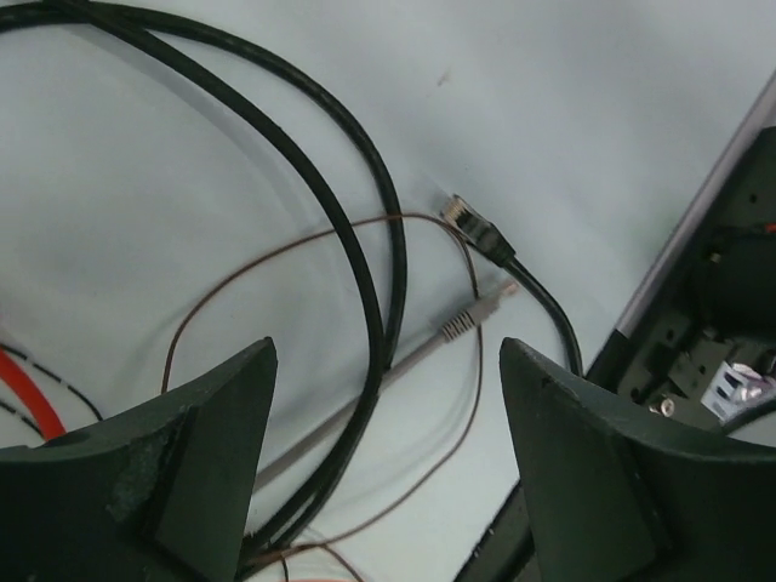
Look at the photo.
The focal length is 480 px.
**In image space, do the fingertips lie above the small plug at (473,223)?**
no

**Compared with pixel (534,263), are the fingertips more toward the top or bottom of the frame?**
bottom

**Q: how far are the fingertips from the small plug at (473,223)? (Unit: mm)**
approximately 85 millimetres

